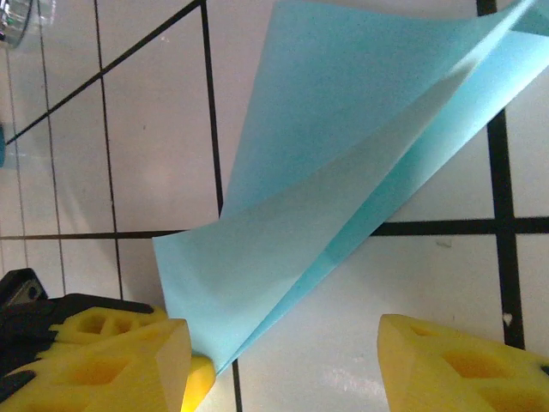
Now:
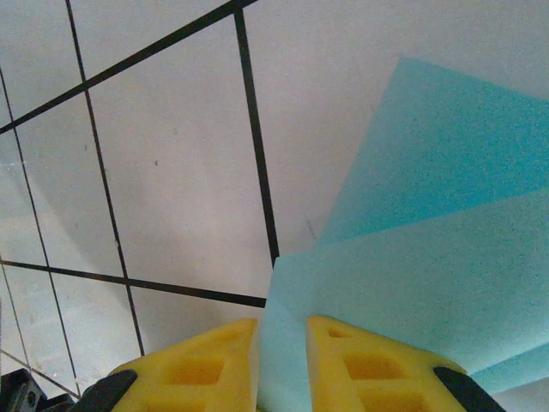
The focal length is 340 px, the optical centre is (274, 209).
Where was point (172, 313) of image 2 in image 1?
[145, 261]
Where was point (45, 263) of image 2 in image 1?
[57, 230]
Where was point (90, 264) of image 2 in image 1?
[90, 225]
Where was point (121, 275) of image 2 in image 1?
[112, 230]
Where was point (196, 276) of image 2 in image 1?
[164, 223]
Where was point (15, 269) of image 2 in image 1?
[34, 242]
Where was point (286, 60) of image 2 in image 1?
[231, 37]
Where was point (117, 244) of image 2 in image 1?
[111, 203]
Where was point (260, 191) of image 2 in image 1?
[210, 142]
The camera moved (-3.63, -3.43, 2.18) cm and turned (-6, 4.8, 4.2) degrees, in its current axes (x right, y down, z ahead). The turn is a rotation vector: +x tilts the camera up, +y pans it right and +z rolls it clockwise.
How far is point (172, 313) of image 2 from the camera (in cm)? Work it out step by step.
Same point in image 1: (145, 261)
Lens distortion: small
Without the rotation = (145, 261) rotated by (6, -4.8, -4.2) degrees = (116, 237)
Disparity in y = 237 - 313 = -76 px
Pixels from centre = 237 - 209 = 28 px
Depth = (focal length × move down - pixels from centre × move ahead) / disparity = (340 × (-3.43) - 28 × 2.18) / (-76) = (-1166.2 - 61.04) / (-76) = -1227.24 / (-76) = 16.1 cm
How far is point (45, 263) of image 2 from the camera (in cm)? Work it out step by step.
Same point in image 1: (57, 230)
Lens distortion: small
Without the rotation = (57, 230) rotated by (6, -4.8, -4.2) degrees = (16, 212)
Disparity in y = 212 - 263 = -51 px
Pixels from centre = 212 - 209 = 3 px
Depth = (focal length × move down - pixels from centre × move ahead) / disparity = (340 × (-3.43) - 3 × 2.18) / (-51) = (-1166.2 - 6.54) / (-51) = -1172.74 / (-51) = 23.0 cm
